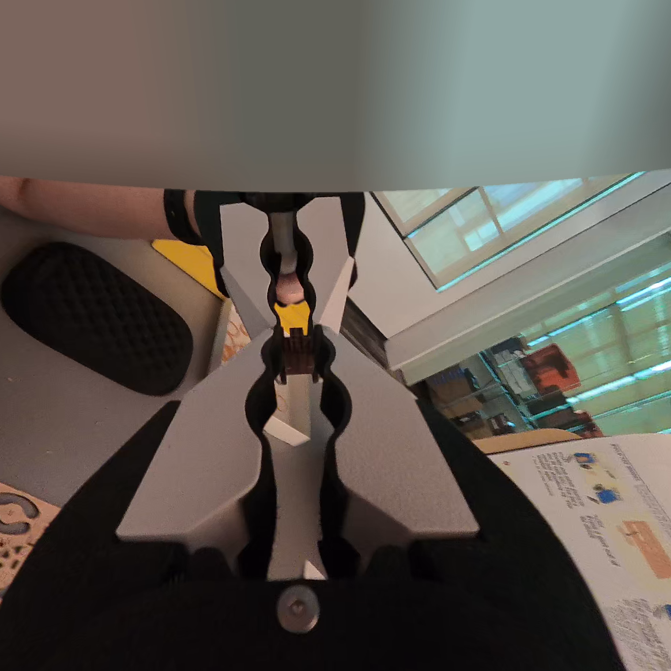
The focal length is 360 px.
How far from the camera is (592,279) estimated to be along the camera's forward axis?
336.8cm

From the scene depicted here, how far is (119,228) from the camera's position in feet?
1.090

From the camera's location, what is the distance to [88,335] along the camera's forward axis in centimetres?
31.6

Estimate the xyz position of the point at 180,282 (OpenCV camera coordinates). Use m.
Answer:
(-0.224, -0.073, 0.496)

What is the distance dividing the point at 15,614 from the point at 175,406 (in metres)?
0.049

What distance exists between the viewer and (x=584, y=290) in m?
3.386

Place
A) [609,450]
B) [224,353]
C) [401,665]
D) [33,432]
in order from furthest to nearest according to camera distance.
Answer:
1. [609,450]
2. [224,353]
3. [33,432]
4. [401,665]

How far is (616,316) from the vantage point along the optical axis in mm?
4227

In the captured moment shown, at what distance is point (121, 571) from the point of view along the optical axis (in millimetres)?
53

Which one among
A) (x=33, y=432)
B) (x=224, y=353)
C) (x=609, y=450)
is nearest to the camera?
(x=33, y=432)

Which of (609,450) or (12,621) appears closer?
(12,621)

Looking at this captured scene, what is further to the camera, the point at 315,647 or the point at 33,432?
the point at 33,432

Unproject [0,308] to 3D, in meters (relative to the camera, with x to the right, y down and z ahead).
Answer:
(-0.289, -0.023, 0.281)

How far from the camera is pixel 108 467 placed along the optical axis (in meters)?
0.070

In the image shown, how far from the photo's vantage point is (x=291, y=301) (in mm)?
258

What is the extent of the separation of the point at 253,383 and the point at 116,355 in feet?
0.992

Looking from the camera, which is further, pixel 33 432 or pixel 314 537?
pixel 314 537

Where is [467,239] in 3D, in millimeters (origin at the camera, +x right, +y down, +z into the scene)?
(1166, -851, 3428)

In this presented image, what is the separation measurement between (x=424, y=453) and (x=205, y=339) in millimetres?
449

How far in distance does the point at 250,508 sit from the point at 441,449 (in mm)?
44

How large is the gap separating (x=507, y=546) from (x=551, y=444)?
1.862 ft

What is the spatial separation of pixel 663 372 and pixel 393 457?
647.9 cm

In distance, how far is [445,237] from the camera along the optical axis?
3.391 metres
